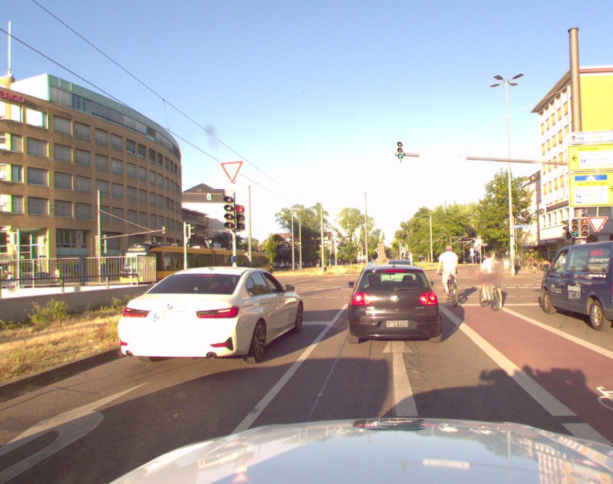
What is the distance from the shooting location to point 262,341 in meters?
7.07

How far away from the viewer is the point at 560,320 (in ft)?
32.5

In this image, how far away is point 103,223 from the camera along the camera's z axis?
6619cm

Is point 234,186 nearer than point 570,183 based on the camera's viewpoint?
Yes

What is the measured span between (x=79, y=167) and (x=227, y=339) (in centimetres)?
6467

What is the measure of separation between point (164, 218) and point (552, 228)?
62663mm

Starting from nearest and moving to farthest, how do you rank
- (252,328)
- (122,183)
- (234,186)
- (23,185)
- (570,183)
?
(252,328)
(234,186)
(570,183)
(23,185)
(122,183)

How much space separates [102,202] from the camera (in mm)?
66262

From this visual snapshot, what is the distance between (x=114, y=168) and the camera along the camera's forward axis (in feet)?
226

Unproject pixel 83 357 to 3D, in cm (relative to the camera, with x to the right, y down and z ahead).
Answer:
(-315, 168, 702)

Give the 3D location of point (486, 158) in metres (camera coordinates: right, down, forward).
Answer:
(8.28, -3.78, 18.81)

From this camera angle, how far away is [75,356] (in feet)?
23.4

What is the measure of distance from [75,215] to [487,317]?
2449 inches

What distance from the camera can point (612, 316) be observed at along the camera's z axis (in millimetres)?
7701

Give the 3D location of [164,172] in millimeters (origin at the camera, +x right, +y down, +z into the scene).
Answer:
(-23455, -11712, 81845)

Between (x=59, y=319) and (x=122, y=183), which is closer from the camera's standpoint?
(x=59, y=319)

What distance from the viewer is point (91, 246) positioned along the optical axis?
211 ft

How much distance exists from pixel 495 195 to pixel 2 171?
6564cm

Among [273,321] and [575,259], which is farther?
[575,259]

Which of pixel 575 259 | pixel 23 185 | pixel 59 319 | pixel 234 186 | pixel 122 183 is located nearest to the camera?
pixel 575 259

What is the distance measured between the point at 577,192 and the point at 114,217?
63.7 m

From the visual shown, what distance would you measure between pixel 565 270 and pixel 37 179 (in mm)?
62503

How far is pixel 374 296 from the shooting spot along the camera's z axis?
7351 millimetres
